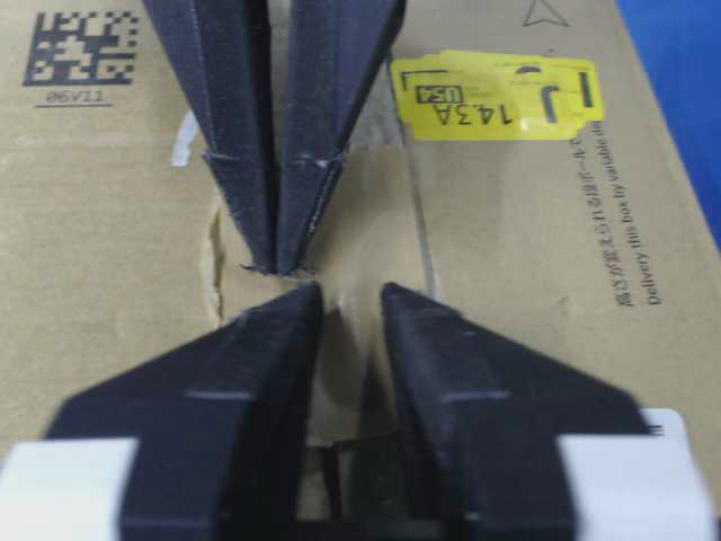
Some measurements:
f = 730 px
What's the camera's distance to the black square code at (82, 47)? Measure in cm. 21.1 centimeters
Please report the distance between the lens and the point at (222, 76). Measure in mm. 138 millimeters
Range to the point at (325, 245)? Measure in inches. 7.1 inches
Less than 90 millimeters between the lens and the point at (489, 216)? No
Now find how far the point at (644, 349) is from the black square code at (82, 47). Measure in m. 0.174 meters
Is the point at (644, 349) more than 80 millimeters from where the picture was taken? Yes
